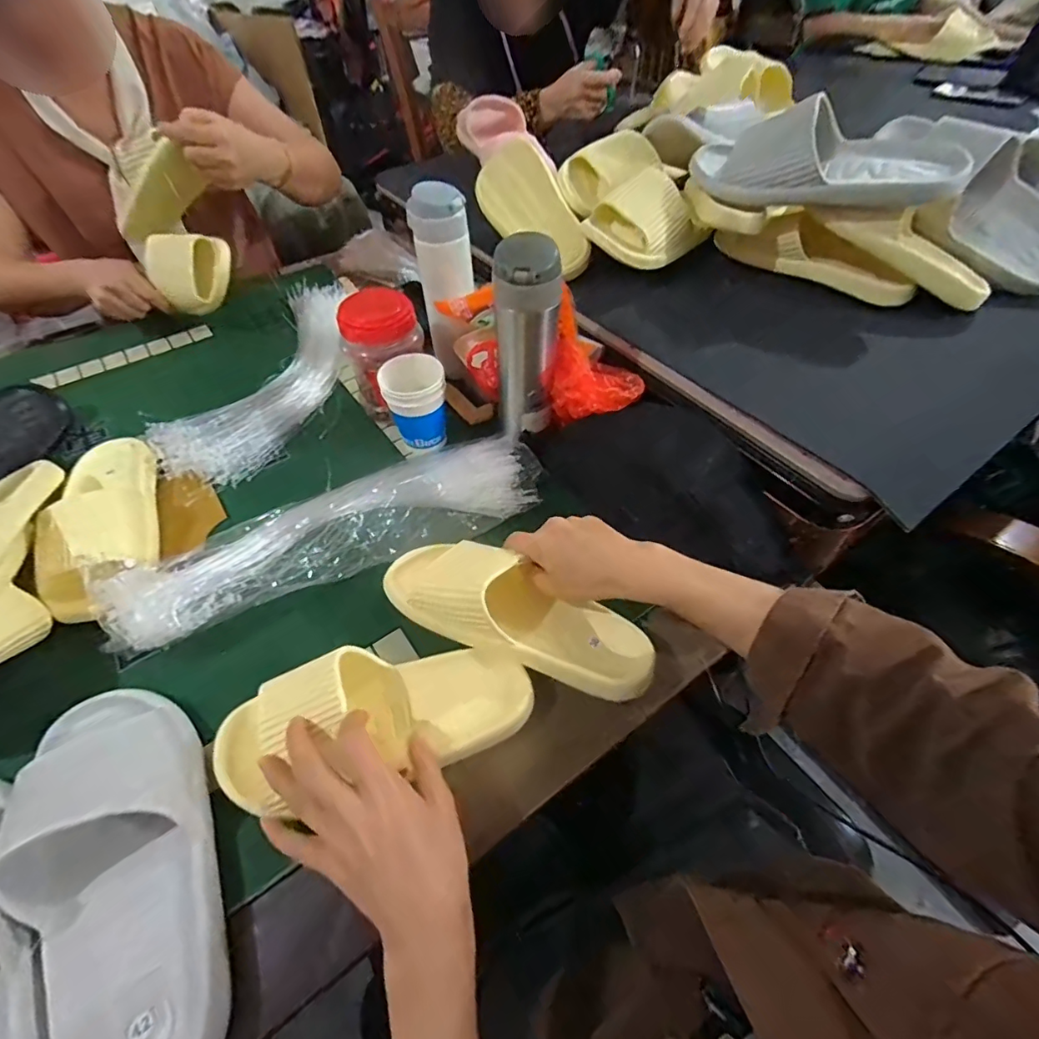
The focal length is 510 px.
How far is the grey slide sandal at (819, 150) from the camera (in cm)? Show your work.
Edges: (693, 156), (973, 159)
Actual size ~ 31.2 cm
Size in pixels = sqrt((973 - 693)**2 + (159 - 156)**2) = 280 px
Depth = focal length * actual size / size in pixels = 510 * 31.2 / 280 = 56.8 cm
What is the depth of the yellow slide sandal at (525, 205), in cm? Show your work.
Edges: (502, 144), (567, 281)
Actual size ~ 21.0 cm
Size in pixels = sqrt((567 - 502)**2 + (281 - 144)**2) = 152 px
Depth = focal length * actual size / size in pixels = 510 * 21.0 / 152 = 70.5 cm
